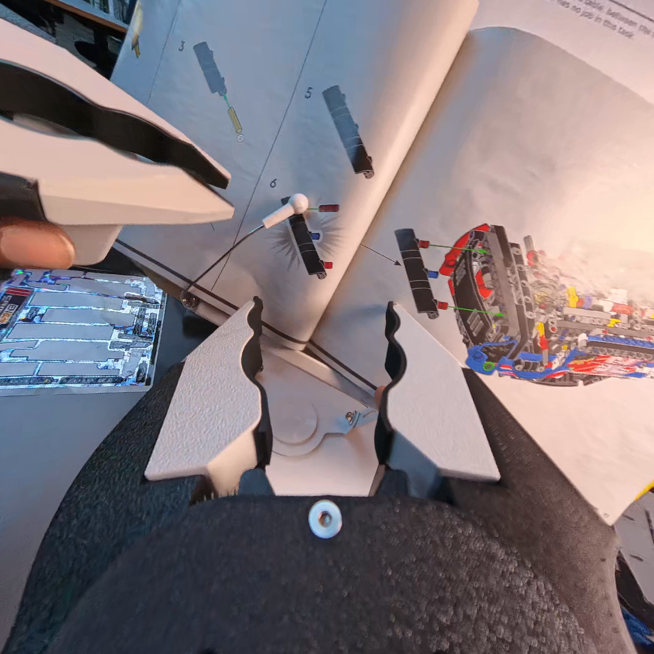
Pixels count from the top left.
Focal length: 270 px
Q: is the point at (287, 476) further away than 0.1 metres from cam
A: Yes
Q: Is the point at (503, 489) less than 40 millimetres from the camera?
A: No
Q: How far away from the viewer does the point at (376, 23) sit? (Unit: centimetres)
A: Around 12.2 centimetres.
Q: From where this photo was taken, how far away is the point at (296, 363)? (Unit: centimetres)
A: Estimated at 17.1 centimetres.
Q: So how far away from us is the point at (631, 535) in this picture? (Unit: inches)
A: Maybe 8.5 inches.
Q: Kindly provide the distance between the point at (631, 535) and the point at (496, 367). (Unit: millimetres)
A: Estimated: 209 millimetres.
